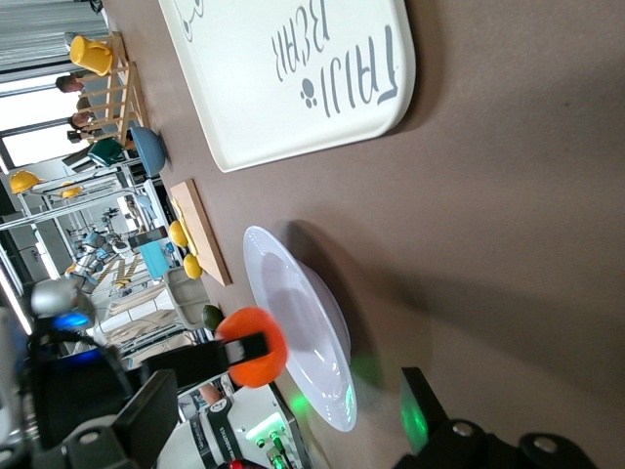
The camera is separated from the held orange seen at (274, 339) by 0.393 m.
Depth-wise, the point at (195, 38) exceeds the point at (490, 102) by 0.268 m.
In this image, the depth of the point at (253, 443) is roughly 0.761 m.
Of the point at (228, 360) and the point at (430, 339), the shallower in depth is the point at (430, 339).
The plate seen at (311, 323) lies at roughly 0.415 m from the camera.
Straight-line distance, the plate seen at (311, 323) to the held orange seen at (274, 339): 0.045 m.
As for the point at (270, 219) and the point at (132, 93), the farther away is the point at (132, 93).
